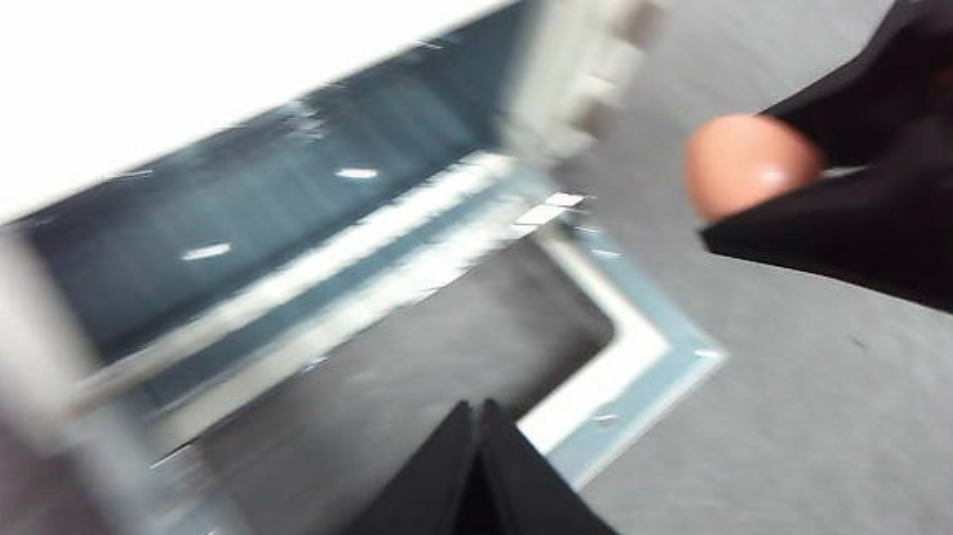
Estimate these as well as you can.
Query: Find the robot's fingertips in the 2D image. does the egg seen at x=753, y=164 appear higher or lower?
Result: In the 2D image, the egg seen at x=753, y=164 appears higher than the robot's fingertips.
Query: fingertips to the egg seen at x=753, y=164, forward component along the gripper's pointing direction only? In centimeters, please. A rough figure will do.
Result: Something like 12 centimeters.
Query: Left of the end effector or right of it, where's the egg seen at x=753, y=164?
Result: I'm going with right.
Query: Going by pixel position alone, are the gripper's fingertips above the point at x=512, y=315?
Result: No.
